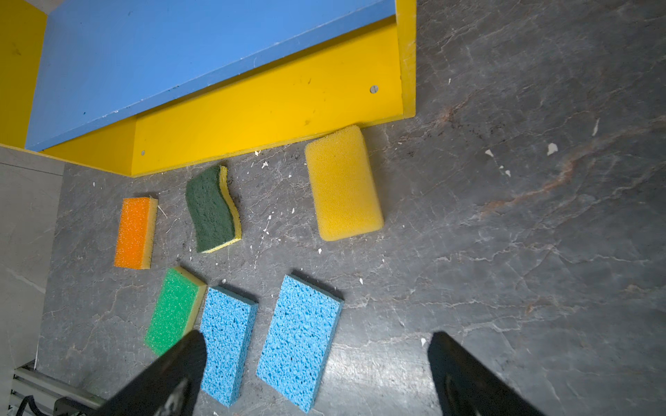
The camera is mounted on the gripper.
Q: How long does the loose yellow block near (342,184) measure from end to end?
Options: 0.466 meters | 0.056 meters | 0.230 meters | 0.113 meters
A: 0.113 meters
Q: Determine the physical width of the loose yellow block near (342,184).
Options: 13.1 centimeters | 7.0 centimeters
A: 7.0 centimeters
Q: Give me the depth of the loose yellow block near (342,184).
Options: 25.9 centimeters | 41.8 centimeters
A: 25.9 centimeters
